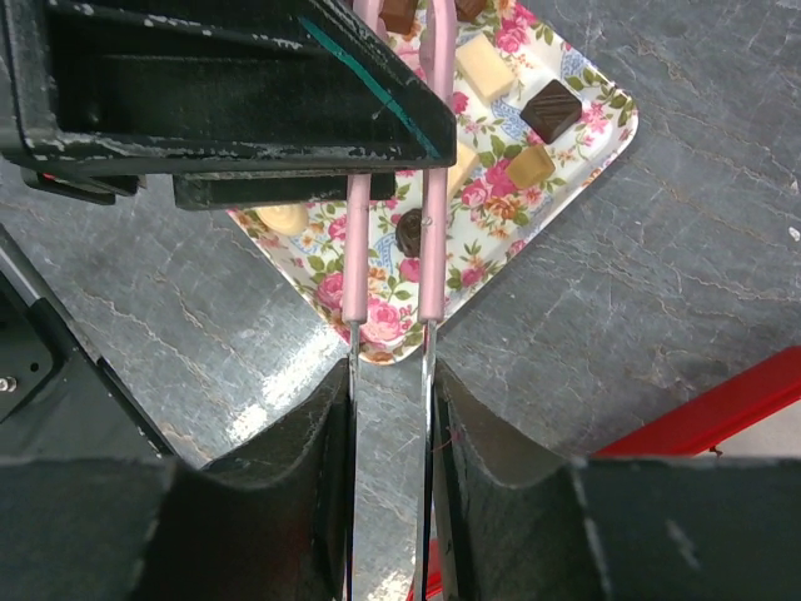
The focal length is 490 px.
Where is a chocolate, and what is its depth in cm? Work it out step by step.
Pixel: (552, 112)
Endpoints: (536, 96), (567, 127)
Span in pixels = √((567 − 536)² + (127 − 96)²) = 44 px
Physical span ≈ 2.5 cm
Distance from the camera = focal length × physical span ÷ span in pixels = 490 × 2.5 ÷ 44 = 27.8 cm
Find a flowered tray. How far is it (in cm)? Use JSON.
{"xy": [496, 218], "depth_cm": 28.9}
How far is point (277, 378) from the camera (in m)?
0.303
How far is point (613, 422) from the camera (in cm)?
26.9
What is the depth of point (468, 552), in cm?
6.9
